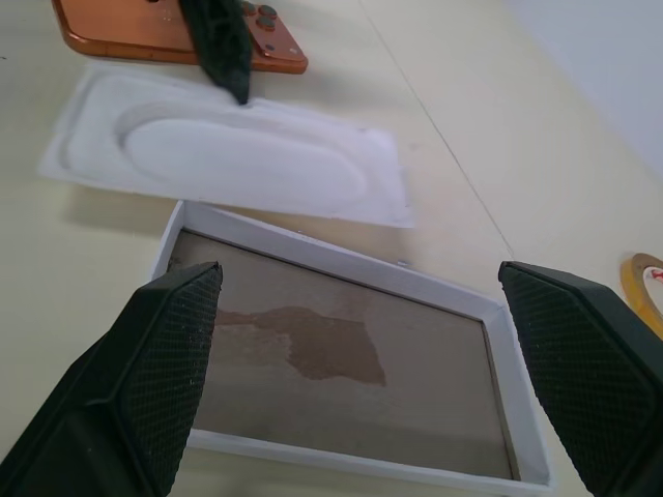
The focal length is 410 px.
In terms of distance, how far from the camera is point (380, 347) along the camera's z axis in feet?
0.650

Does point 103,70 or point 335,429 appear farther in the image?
point 103,70

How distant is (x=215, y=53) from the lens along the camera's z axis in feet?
0.818

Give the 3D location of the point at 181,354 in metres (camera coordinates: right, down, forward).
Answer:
(-0.026, 0.019, 0.074)

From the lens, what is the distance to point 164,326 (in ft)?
0.222

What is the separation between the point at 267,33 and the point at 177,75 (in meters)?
0.095

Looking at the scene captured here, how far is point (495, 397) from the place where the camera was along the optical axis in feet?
0.681

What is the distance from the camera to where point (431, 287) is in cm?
22.8

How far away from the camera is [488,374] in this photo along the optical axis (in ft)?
0.704

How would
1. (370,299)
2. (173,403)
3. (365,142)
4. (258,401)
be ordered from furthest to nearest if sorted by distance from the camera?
1. (365,142)
2. (370,299)
3. (258,401)
4. (173,403)

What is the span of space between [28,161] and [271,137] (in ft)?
0.427

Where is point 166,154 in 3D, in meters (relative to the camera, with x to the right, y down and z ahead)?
(-0.085, -0.050, 0.215)

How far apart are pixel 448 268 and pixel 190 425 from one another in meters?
0.203

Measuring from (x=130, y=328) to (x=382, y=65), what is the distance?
391 mm

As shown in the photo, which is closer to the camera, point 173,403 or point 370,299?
point 173,403

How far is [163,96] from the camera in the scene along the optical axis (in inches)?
9.56

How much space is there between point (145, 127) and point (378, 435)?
0.194 metres

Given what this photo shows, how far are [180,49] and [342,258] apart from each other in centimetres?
17.2

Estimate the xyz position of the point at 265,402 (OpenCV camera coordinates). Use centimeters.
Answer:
(-2.4, 6.0, 16.0)

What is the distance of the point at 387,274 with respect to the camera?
8.68 inches

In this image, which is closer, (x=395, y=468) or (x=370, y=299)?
(x=395, y=468)

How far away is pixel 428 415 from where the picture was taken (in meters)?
0.186

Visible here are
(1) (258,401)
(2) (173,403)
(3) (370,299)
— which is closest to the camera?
(2) (173,403)
